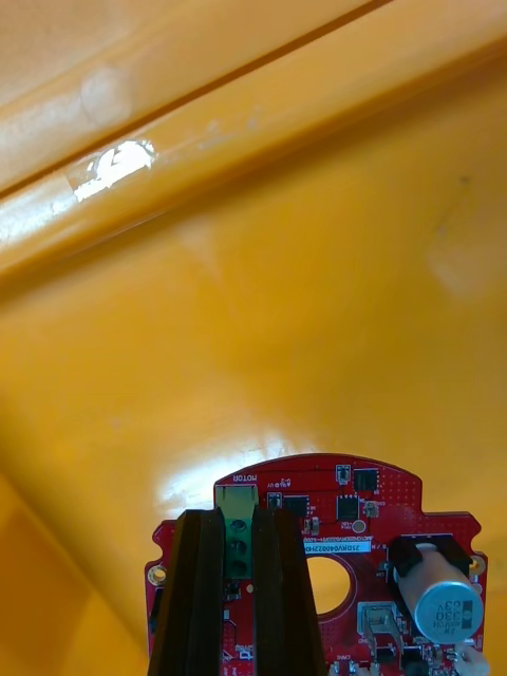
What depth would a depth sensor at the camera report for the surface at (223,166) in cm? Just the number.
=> 9.6
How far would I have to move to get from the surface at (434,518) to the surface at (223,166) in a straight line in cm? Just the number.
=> 11.2
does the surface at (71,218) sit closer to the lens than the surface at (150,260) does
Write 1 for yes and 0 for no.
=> 1
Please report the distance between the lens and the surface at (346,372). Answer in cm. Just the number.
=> 18.6
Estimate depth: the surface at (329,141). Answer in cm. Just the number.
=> 15.1
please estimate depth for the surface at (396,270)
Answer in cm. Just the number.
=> 16.8
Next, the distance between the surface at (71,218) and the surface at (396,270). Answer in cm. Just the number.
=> 12.4
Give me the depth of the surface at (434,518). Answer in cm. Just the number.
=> 11.8
